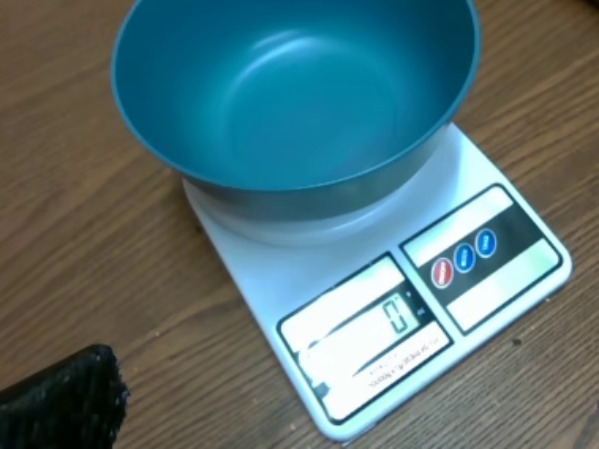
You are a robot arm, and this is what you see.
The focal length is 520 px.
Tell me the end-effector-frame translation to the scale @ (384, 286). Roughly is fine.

Move 1 cm right, 8 cm down and 14 cm forward.

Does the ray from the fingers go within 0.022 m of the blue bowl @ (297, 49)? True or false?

False.

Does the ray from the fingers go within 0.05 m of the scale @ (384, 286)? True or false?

False.

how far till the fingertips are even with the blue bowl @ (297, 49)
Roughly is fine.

Around 25 cm to go.

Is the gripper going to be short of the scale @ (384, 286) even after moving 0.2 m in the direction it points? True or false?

False.

